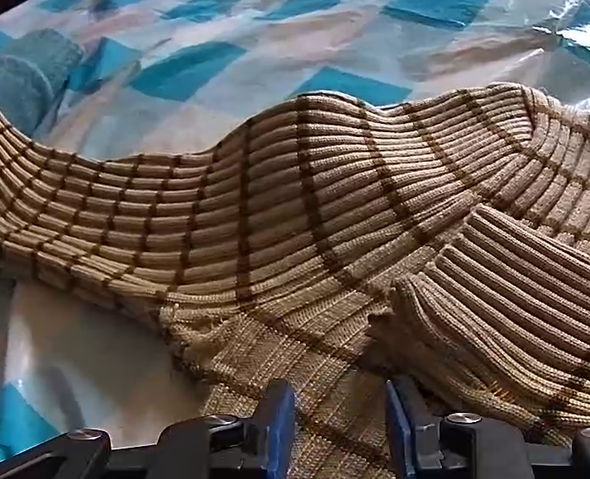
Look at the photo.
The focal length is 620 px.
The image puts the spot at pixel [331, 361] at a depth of 19 cm.
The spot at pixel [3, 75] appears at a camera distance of 38 cm.
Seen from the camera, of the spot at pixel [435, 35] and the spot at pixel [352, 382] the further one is the spot at pixel [435, 35].
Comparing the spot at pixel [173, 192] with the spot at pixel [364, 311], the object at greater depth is the spot at pixel [173, 192].
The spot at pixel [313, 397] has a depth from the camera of 18 cm.
